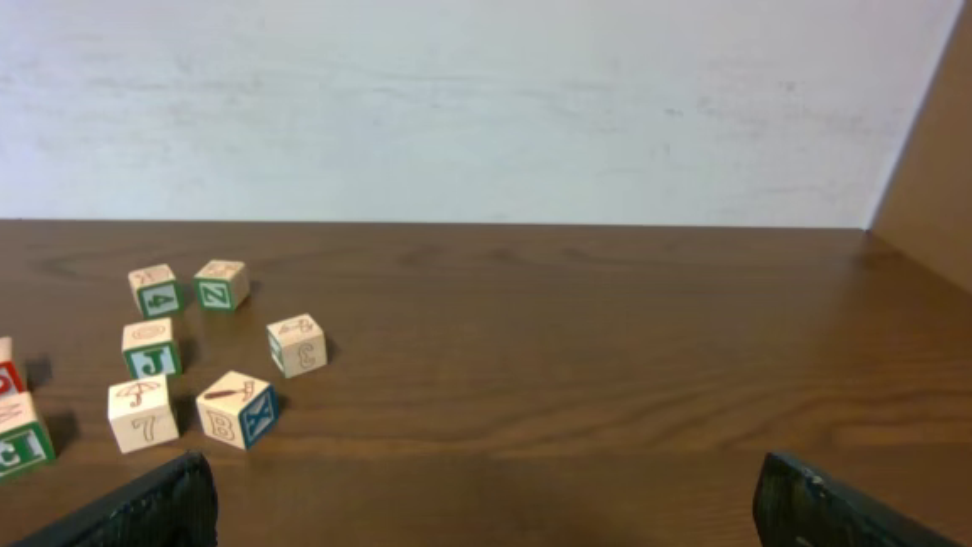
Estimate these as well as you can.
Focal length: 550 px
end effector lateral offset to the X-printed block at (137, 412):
18.9 cm left.
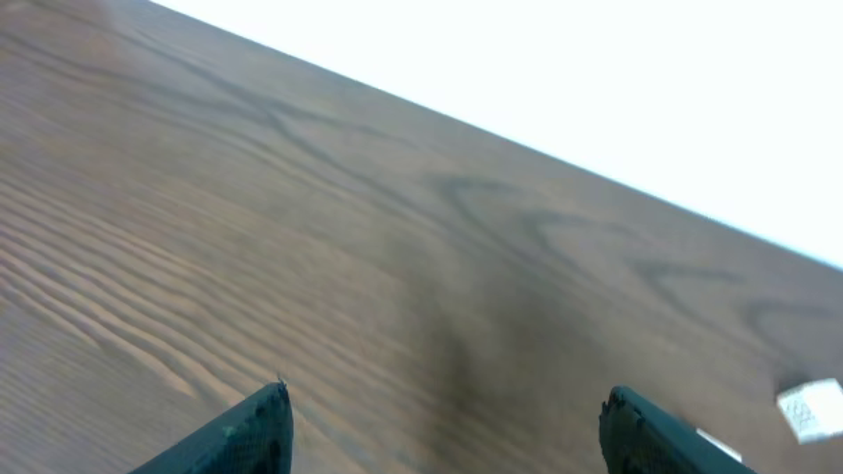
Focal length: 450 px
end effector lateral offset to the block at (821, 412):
25.9 cm right.
